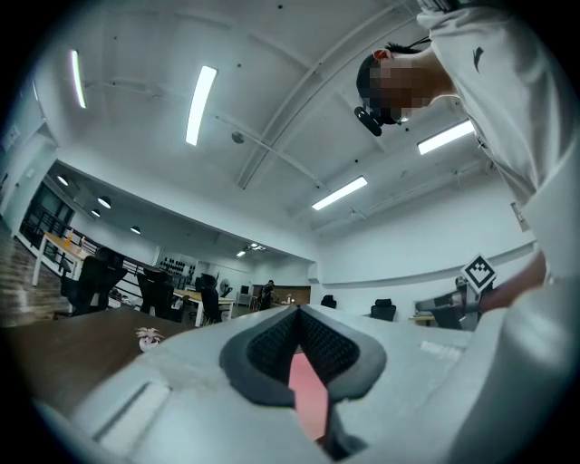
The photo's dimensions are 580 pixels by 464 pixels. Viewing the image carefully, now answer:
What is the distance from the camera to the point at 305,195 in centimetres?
333.2

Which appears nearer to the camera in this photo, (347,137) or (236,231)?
(347,137)

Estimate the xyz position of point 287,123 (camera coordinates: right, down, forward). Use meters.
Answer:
(-0.080, -1.720, 1.741)

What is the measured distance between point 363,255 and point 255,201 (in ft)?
9.66

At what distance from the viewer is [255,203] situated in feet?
10.73

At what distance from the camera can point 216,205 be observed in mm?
2668

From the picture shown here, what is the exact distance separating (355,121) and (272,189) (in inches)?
90.91

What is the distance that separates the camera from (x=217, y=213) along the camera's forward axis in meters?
2.66

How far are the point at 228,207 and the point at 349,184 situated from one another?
248.1 centimetres

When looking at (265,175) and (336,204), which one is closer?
(265,175)

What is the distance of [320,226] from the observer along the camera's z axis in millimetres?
3946

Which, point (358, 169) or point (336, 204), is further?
point (336, 204)

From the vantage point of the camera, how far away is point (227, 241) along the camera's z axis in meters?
4.82

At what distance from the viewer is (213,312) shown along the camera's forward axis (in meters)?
1.26

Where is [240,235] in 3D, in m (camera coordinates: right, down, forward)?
(-1.144, -0.012, 2.865)

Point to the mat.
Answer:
[309, 391]

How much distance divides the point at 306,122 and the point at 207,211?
2477 millimetres

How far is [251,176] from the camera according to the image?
2.80 m
